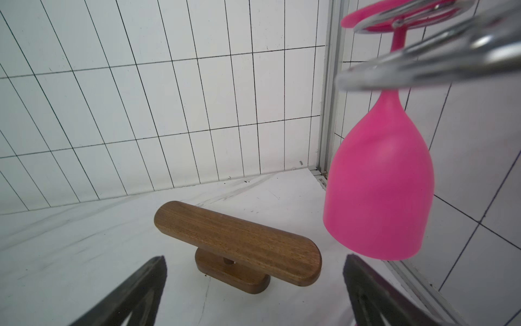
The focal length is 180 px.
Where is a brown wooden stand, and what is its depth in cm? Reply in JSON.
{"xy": [245, 251], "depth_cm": 23.1}
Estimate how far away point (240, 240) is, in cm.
24.3
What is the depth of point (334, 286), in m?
0.263
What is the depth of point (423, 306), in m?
0.236
